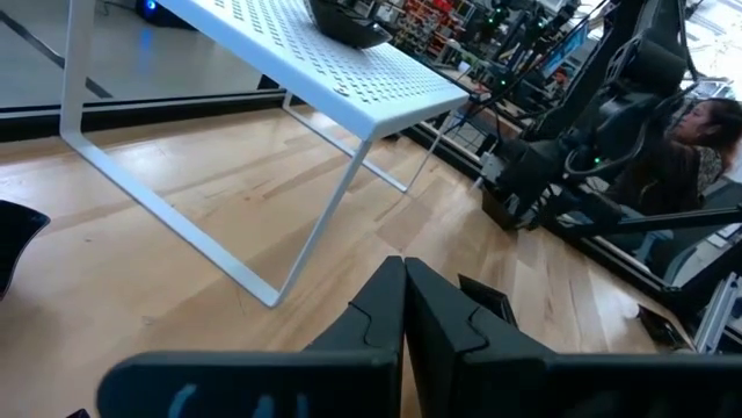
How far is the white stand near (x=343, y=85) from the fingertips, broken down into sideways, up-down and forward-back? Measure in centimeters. Left: 2.8 centimeters, up: 5.1 centimeters and forward: 12.8 centimeters
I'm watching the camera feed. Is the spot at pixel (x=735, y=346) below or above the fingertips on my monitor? Below
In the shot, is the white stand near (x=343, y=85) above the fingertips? Yes
